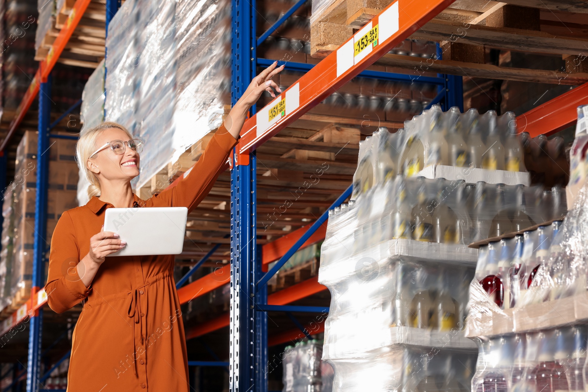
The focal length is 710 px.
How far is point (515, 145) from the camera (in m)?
2.99
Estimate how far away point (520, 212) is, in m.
2.74
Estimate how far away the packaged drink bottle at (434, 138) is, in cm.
282.2
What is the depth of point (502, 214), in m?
2.72
